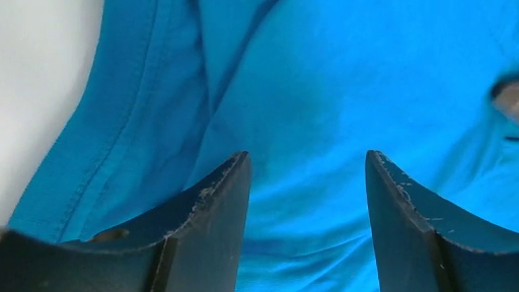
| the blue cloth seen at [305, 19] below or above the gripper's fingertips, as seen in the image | above |
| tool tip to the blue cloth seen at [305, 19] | 5 cm |
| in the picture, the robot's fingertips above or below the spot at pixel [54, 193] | above |
